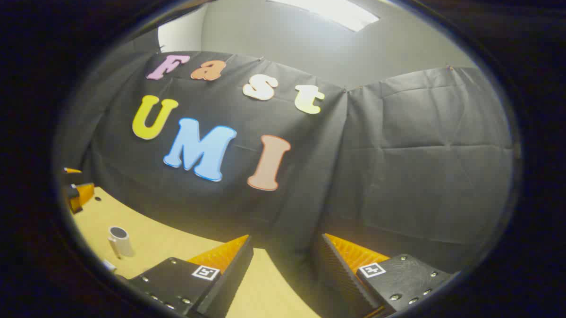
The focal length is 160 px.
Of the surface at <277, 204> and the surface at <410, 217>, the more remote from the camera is the surface at <277, 204>.
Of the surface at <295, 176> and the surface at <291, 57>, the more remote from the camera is the surface at <291, 57>.
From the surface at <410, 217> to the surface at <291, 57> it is 138.9 cm.
